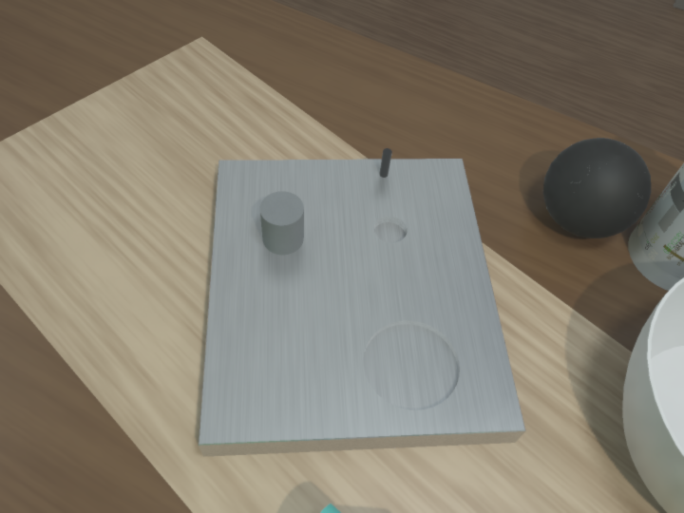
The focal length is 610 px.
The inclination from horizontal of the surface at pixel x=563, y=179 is 63°.
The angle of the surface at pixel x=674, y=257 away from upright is 0°.
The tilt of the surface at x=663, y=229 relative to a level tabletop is 90°.
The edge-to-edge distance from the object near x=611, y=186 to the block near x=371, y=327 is 4.9 cm.
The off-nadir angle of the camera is 35°.
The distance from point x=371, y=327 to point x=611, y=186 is 17.2 cm.
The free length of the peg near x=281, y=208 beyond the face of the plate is 3.0 cm.
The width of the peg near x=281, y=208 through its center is 2.6 cm.
